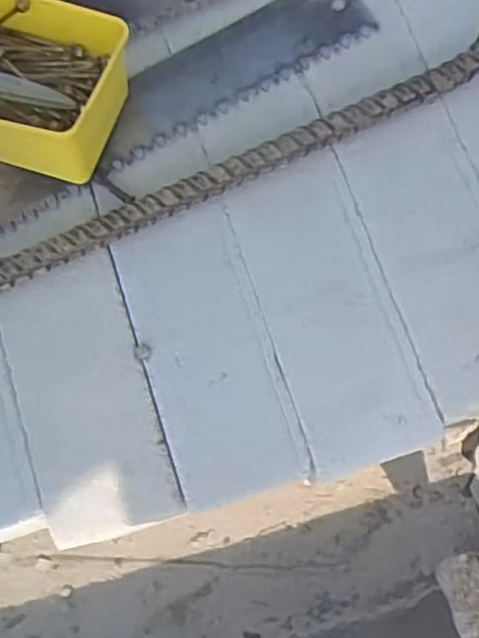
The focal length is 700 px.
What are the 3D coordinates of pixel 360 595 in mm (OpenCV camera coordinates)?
(115, 264, 667)

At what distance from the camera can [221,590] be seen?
2.206ft

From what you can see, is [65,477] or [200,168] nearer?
[65,477]

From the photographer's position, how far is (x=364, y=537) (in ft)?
2.235

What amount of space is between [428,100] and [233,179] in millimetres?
173

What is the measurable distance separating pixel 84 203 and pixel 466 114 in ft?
1.040

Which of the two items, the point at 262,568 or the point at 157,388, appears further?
the point at 262,568

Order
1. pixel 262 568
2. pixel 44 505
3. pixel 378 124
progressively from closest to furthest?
pixel 44 505 → pixel 378 124 → pixel 262 568

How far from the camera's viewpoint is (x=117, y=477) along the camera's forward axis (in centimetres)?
51.4

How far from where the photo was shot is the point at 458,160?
0.570 m

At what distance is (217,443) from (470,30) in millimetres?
396

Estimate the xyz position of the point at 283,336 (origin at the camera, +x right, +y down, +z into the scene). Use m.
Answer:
(0.034, 0.013, 0.540)

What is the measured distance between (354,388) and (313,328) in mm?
55

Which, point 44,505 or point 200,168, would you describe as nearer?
point 44,505

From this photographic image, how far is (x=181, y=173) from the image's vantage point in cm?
57.2

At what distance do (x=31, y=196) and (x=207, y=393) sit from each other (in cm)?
21.3

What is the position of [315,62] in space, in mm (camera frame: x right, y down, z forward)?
(64, -215, 589)

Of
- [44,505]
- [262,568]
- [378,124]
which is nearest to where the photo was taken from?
[44,505]

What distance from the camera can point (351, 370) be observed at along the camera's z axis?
53.0 centimetres

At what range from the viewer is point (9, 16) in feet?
1.744

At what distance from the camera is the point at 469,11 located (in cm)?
58.2

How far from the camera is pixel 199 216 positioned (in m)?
0.559

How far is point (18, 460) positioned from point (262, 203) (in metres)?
0.273
